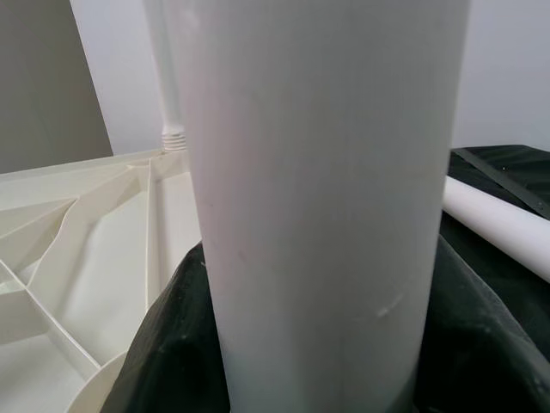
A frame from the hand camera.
What's the camera depth reading for the spot at (262,315) (m)? -> Depth: 0.054m.
From where this photo was taken, how far away is the spot at (237,381) (m)? -> Maybe 0.061m.
Tell me the distance between the camera and the spot at (300,100). I need it in m. -> The spot at (300,100) sits about 0.050m away.
how about the spot at (182,276), is it farther than 0.1m from the camera -> No.
Could you estimate how far the spot at (500,307) is from the camera (m)? -> 0.059m from the camera.
Measure the straight-line distance from the spot at (237,381) to the spot at (182,276). I need it in m. -> Around 0.021m, point to point.
Report the depth value at the spot at (372,80). I need it in m. -> About 0.049m from the camera.
